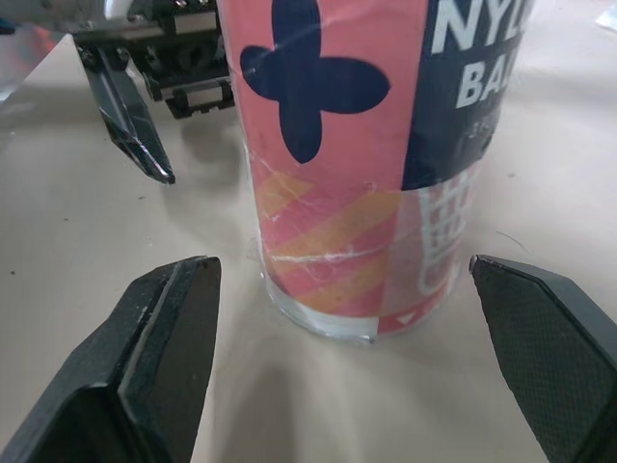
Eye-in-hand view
Quick one: the spot at pixel column 92, row 363 or the spot at pixel column 388, row 208, which is farther out from the camera?
spot at pixel column 388, row 208
Along the viewing direction, how far away is the spot at pixel column 386, row 235? Report lengths in m. Digits only.
0.084
Which of the spot at pixel column 470, row 443 and the spot at pixel column 177, row 344 is the camera farther from?
spot at pixel column 470, row 443
From the camera, how far is the spot at pixel column 506, row 266? Report lengths in m. Digits only.
0.085
